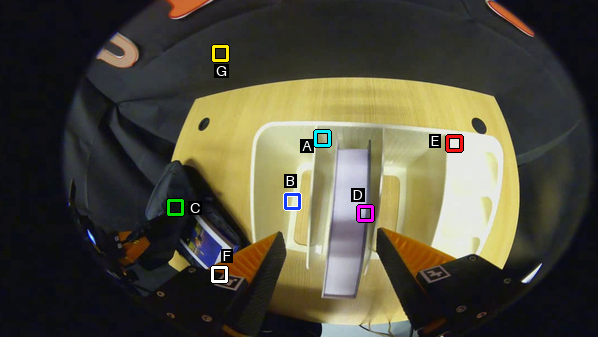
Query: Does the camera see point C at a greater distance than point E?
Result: Yes
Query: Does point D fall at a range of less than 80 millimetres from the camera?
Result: No
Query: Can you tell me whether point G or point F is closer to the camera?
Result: point F
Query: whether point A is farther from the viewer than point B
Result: No
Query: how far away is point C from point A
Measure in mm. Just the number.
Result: 443
